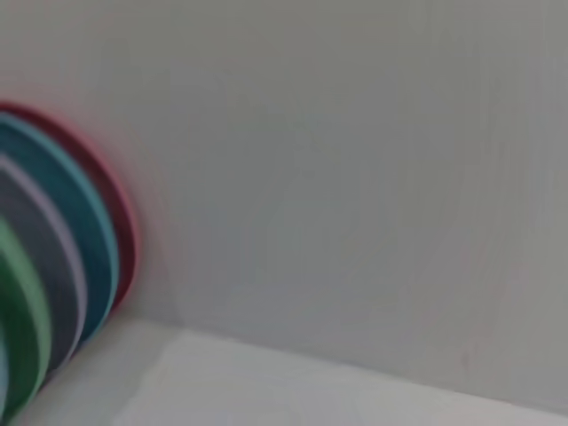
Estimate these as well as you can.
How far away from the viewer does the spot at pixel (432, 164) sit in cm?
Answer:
32.7 cm
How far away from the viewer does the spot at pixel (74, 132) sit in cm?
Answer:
37.2 cm
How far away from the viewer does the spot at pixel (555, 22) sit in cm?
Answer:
27.6 cm
